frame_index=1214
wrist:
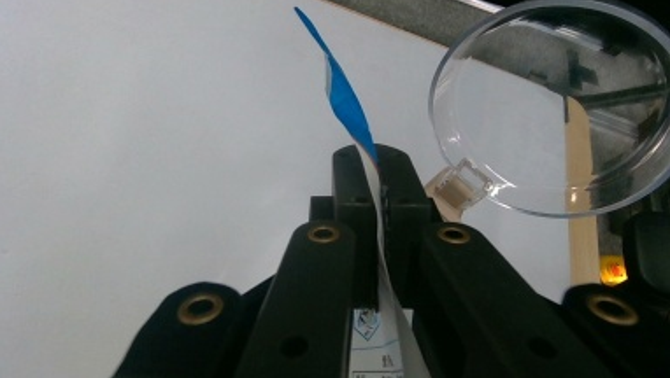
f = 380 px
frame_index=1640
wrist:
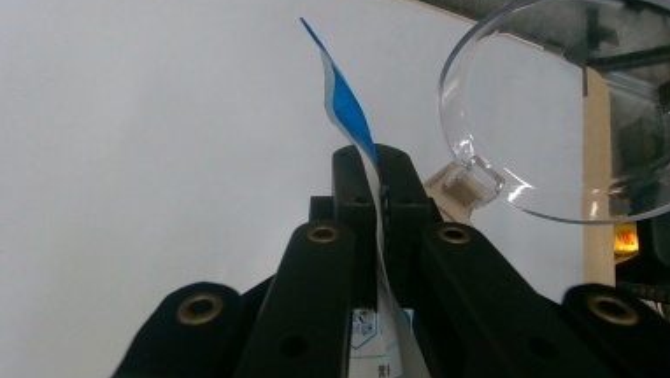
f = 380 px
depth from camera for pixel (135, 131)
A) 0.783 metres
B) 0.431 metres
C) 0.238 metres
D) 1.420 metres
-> C) 0.238 metres
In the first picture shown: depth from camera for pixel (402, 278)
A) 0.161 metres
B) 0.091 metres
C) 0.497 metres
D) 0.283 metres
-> B) 0.091 metres
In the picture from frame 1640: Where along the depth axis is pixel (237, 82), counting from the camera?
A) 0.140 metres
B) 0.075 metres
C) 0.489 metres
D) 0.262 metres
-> D) 0.262 metres
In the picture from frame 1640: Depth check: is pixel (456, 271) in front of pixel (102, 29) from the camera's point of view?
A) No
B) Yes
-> B) Yes
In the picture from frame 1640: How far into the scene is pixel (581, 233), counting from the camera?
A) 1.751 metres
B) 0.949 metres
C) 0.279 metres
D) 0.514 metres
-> C) 0.279 metres
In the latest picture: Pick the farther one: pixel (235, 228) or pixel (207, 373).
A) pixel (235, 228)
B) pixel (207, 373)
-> A) pixel (235, 228)
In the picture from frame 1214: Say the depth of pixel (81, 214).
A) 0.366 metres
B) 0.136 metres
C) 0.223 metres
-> C) 0.223 metres
